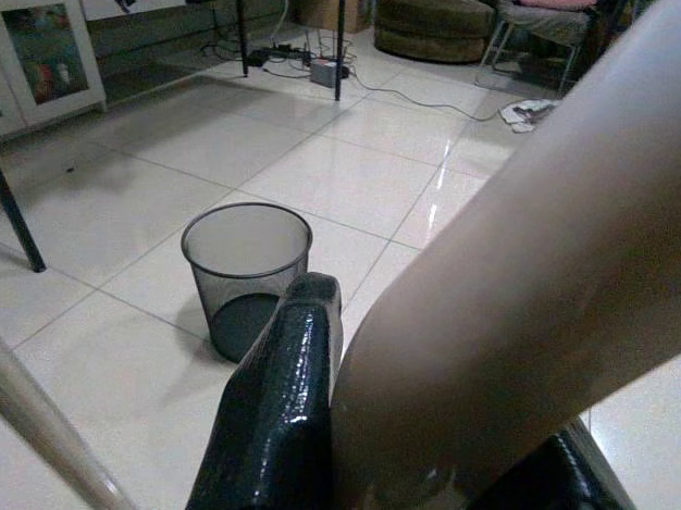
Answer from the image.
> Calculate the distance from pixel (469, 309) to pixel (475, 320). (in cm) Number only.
0.2
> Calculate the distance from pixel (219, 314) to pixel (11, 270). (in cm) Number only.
59.4
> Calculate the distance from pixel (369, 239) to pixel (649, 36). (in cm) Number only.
111.8
